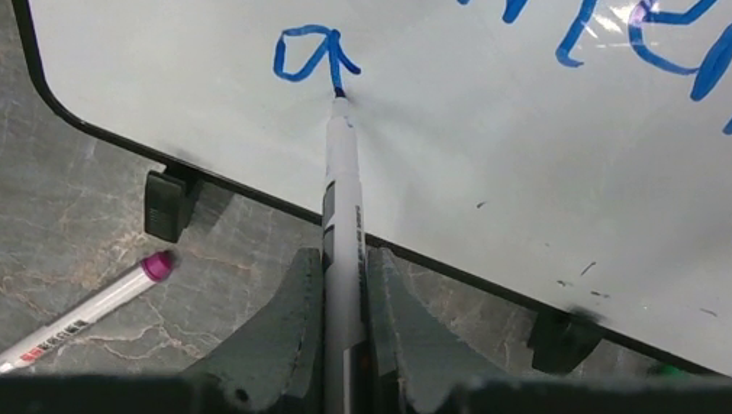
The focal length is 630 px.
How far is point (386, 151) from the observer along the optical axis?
191 mm

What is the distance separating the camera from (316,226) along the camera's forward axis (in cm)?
24.8

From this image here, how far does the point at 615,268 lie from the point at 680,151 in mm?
51

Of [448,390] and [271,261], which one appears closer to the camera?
[448,390]

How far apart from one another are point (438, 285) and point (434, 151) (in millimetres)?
80

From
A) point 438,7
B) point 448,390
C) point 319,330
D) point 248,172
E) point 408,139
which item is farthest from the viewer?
point 248,172

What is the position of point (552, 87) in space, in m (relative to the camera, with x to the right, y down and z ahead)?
(0.047, -0.030, 0.158)

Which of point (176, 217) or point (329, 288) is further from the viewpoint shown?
point (176, 217)

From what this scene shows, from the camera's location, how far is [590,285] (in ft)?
0.683

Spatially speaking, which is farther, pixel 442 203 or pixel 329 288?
pixel 442 203

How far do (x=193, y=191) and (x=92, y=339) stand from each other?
8.1 centimetres

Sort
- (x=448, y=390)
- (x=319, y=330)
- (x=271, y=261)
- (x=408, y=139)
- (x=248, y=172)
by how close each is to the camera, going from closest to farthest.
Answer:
(x=448, y=390) < (x=319, y=330) < (x=408, y=139) < (x=248, y=172) < (x=271, y=261)

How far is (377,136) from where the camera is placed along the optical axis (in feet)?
0.616

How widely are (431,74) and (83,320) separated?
0.169 metres

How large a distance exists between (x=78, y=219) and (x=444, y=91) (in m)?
0.163

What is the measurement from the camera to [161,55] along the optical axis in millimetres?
188

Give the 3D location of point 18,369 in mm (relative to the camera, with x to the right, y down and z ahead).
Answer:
(-140, 65, 249)

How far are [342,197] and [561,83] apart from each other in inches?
2.44

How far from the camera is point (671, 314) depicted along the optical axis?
0.207 m

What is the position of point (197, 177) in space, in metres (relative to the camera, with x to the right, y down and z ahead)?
(-0.061, -0.011, 0.227)

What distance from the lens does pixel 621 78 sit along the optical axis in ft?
0.495

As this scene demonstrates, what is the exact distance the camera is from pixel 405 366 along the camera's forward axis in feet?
0.264

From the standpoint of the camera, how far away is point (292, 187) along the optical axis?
0.216 m
